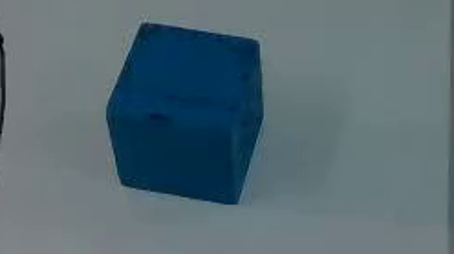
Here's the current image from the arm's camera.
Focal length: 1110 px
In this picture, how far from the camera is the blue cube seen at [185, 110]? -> About 42.5 centimeters from the camera.
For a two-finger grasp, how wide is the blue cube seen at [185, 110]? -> About 6.4 centimeters across.
